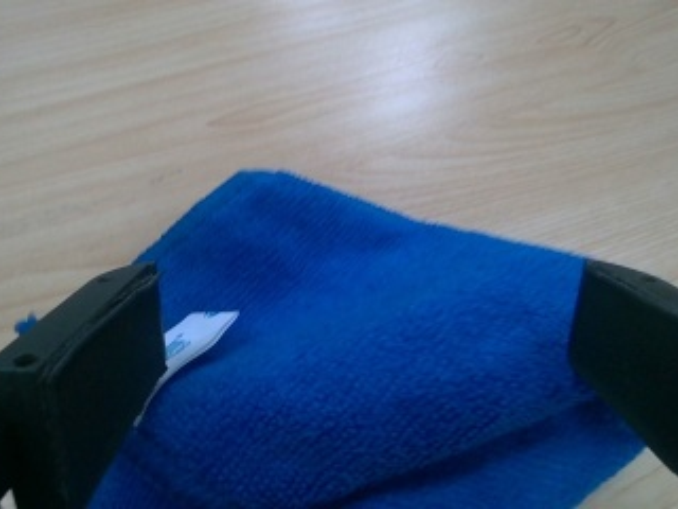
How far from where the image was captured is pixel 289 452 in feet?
0.33

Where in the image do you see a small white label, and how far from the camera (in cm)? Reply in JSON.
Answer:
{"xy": [195, 338], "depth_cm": 13.5}

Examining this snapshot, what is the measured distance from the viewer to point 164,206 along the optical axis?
189 millimetres

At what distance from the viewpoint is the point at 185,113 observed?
223 millimetres

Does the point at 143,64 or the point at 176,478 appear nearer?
the point at 176,478

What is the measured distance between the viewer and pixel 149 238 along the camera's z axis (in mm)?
179

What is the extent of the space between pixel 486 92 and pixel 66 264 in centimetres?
21.4

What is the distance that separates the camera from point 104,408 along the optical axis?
0.07m

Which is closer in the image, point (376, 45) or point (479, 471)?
point (479, 471)

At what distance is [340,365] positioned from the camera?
0.13 metres

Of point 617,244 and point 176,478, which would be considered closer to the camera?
point 176,478

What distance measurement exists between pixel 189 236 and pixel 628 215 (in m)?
0.18

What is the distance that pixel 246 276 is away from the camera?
6.38 inches

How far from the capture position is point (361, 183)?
20.2 centimetres

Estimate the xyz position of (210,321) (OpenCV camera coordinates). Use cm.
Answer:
(-4.2, 2.2, 14.7)

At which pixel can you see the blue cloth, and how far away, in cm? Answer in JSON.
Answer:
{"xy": [397, 361], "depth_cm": 12.7}

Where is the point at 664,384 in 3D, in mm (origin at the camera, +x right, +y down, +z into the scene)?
(52, 21, 75)
